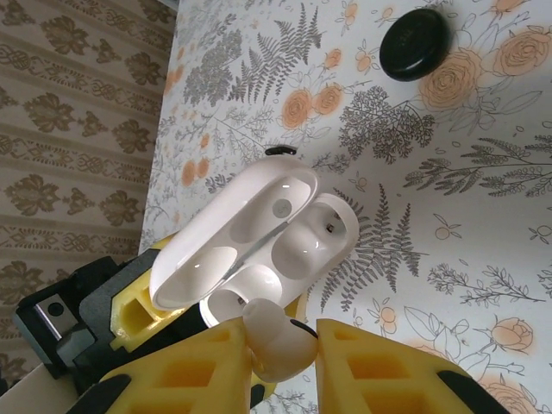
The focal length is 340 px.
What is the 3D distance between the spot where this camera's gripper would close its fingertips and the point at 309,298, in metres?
0.198

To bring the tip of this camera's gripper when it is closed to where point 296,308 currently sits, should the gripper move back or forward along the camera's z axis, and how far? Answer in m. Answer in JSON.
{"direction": "forward", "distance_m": 0.022}

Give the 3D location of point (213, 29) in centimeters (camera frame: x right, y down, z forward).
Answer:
(-9.8, -26.7, 50.4)

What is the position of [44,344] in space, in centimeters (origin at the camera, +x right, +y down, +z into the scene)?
(-9.5, 5.6, 13.5)

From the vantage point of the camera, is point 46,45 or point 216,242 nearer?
point 216,242

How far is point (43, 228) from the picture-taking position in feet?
1.816

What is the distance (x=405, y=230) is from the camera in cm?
23.2

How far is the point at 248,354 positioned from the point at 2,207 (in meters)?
0.610

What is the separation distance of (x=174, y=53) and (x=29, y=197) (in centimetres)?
34.7

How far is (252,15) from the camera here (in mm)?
427

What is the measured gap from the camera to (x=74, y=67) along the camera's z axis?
0.591m

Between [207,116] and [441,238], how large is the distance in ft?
1.180

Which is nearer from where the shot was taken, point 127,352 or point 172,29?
point 127,352

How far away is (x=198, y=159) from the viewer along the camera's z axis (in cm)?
47.1

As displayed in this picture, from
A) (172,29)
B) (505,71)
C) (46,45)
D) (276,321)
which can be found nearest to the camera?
(276,321)

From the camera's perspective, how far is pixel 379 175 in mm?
254

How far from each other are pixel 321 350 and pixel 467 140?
19.1cm

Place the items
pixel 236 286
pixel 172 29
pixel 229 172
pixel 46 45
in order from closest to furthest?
pixel 236 286 < pixel 229 172 < pixel 46 45 < pixel 172 29

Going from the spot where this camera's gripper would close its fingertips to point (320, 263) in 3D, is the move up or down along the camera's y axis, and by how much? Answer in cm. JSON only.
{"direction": "up", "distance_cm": 1.8}

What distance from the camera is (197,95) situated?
0.509 metres

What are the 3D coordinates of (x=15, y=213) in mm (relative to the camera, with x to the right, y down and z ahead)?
(-419, 11, 529)

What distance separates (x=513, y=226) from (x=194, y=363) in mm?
189

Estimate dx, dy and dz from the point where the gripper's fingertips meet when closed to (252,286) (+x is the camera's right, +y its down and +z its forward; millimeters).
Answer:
(-10, -10, 15)

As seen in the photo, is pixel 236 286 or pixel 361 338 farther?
pixel 236 286

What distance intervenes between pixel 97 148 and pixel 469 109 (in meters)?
0.607

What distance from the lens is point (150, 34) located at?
685mm

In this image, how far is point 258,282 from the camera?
10.7 centimetres
